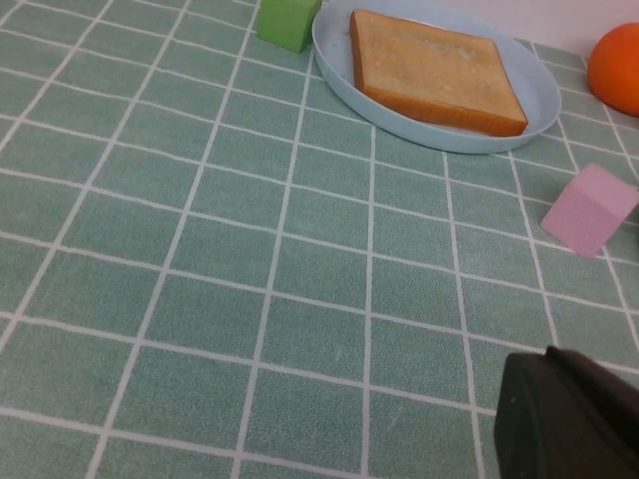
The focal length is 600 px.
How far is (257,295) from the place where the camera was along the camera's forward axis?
10.85 inches

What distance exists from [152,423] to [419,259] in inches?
6.45

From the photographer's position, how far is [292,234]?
12.24 inches

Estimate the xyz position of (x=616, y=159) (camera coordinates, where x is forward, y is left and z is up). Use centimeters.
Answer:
(44.7, -21.7, 5.9)

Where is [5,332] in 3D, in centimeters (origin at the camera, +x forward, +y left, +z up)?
(23.1, 12.1, -3.6)

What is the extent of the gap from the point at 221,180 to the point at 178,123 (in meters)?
0.054

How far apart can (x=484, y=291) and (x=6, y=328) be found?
0.737 feet

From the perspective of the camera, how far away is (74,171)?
0.304m

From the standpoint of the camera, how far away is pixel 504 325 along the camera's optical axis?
0.303 meters

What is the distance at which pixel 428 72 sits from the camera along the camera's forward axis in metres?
0.410

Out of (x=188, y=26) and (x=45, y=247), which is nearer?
(x=45, y=247)

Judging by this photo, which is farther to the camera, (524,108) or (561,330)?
(524,108)

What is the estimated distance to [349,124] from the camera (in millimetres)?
396

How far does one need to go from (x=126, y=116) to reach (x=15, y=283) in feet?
0.438

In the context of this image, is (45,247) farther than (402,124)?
No

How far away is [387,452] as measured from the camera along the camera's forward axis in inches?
9.28

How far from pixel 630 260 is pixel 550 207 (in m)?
0.055

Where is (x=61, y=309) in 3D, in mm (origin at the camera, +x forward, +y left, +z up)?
(245, 106, -29)

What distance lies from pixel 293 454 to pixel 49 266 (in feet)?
0.432

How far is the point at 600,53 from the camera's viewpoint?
1.601 feet

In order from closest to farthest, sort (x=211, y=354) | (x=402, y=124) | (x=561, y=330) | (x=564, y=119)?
1. (x=211, y=354)
2. (x=561, y=330)
3. (x=402, y=124)
4. (x=564, y=119)

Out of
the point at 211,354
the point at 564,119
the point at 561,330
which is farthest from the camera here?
the point at 564,119

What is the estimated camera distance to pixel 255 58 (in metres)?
0.426
